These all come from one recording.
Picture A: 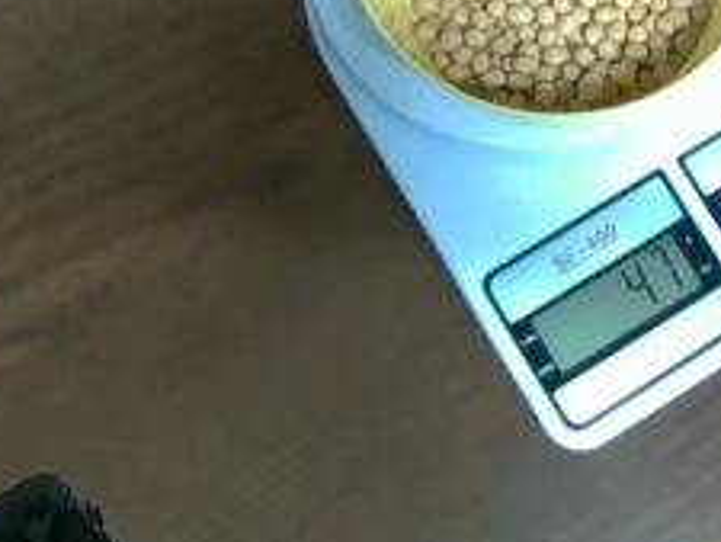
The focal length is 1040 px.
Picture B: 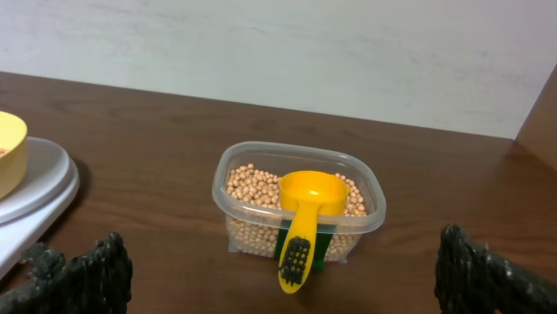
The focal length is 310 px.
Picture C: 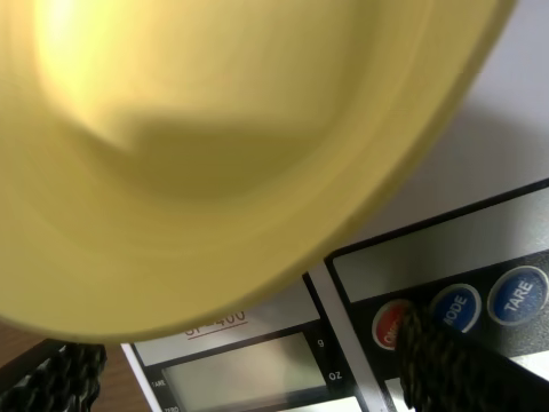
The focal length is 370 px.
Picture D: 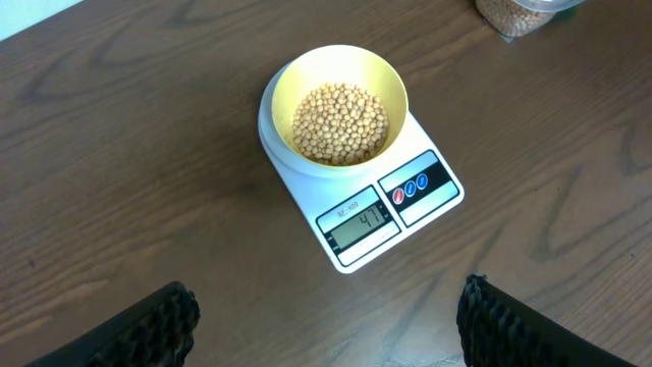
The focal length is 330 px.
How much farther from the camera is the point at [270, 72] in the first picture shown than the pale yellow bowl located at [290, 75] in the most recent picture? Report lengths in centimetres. 6.5 centimetres.
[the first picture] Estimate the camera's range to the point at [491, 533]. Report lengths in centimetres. Around 32.8 centimetres.
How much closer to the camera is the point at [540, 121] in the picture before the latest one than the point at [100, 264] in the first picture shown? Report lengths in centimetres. 28.1 centimetres.
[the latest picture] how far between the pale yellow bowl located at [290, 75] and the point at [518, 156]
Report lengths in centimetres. Around 25.7 centimetres.
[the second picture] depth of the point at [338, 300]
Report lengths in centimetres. Around 27.3 centimetres.
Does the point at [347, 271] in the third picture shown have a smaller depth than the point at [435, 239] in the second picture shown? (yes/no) Yes.
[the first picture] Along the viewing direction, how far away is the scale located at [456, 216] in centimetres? Around 32.6 centimetres.
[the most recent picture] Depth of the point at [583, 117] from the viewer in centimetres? Around 37.2 centimetres.
